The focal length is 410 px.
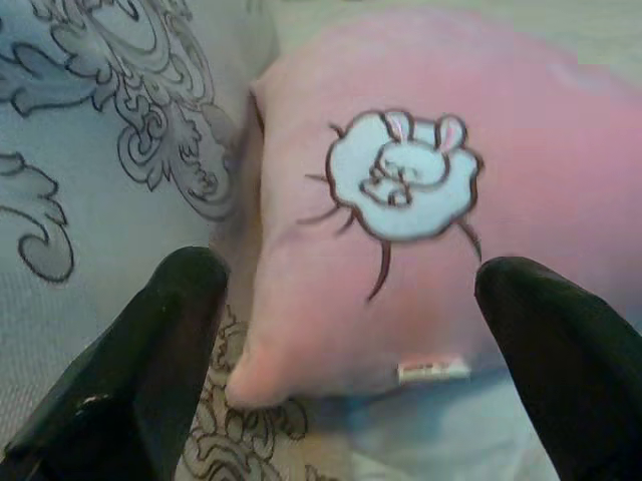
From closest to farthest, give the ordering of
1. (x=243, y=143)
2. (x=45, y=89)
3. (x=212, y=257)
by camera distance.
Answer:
(x=212, y=257), (x=45, y=89), (x=243, y=143)

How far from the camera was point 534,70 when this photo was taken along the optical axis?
0.255 metres

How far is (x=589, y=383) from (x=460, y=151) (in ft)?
0.549

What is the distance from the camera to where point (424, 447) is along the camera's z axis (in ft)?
0.744

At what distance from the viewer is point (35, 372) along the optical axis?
0.436 ft

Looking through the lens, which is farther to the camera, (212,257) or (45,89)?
(45,89)

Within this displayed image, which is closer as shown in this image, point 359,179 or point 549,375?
point 549,375

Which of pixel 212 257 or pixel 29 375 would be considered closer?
pixel 212 257

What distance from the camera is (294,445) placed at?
0.716ft

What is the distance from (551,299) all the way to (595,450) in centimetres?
2.5

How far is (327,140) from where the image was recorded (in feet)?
0.785

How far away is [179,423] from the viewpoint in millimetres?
73

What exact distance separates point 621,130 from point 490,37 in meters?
0.121

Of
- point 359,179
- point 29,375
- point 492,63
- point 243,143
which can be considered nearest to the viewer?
point 29,375

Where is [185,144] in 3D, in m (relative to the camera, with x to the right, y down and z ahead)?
(-0.094, -0.065, 0.280)

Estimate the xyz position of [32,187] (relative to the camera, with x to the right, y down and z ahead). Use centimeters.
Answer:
(-10.8, -1.9, 15.2)

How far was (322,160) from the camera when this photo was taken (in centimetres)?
23.1

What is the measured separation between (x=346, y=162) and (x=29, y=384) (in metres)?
0.167

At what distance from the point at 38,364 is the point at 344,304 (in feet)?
0.398

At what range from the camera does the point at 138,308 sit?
0.071 meters

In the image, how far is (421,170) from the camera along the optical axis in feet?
0.693

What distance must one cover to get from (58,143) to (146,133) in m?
0.071

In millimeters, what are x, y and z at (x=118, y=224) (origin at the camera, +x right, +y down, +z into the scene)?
(-95, -7, 190)
